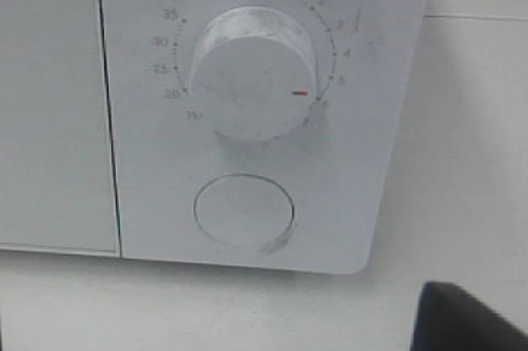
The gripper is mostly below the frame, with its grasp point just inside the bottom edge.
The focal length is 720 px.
Q: How far left or right of the fingertips is the round white push button in centimetres? Return JSON. Count right as positive.
A: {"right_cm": 1.7}
Q: Report the depth value at the white timer dial. Give it in centimetres. Return JSON.
A: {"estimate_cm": 20.4}
Q: Measure the sideways offset of the white timer dial from the jaws. Give it in centimetres. Return JSON. Positive means right.
A: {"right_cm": 1.5}
Q: How far does the hand need to go straight ahead to be even with the round white push button in centimetres? Return JSON.
A: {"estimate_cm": 13.1}
Q: which way in the cam pic up or down so the jaws face the white timer dial
Return JSON.
A: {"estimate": "up"}
